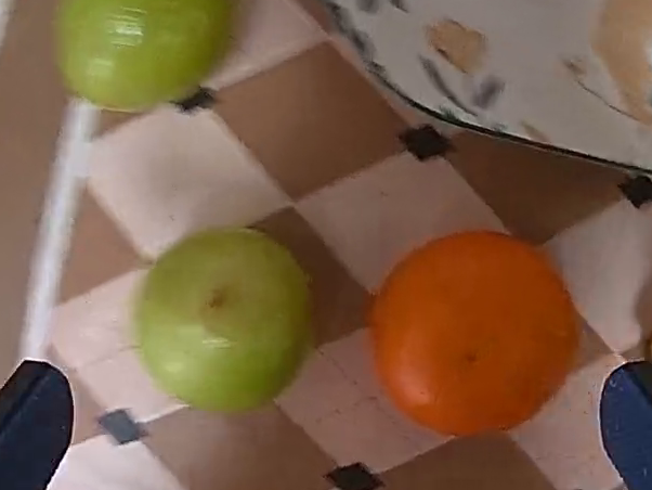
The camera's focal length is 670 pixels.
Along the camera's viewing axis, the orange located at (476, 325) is 17.6 cm out.
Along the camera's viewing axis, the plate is 22.6 cm out.
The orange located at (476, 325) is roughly 6.0 cm across.
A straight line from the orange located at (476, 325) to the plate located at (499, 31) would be 10.6 cm long.
